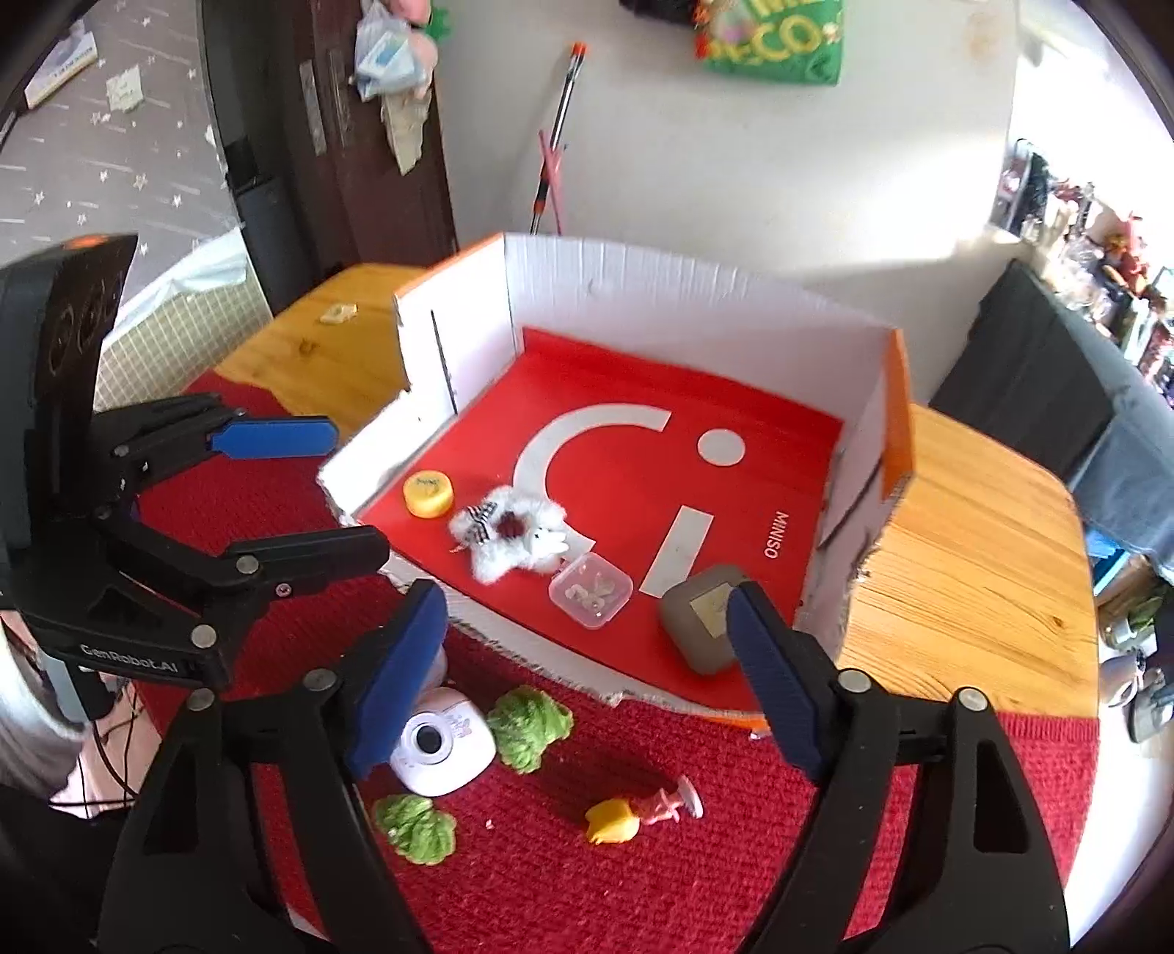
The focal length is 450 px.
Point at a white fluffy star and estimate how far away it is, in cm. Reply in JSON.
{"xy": [514, 540], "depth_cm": 23.6}
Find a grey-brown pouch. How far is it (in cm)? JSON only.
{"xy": [701, 617], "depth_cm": 20.3}
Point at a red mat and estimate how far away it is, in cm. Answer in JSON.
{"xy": [661, 867], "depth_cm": 15.2}
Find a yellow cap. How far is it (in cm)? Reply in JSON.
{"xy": [428, 490], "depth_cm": 25.4}
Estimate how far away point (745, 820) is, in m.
0.16
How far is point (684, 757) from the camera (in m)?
0.19
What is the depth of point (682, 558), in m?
0.24
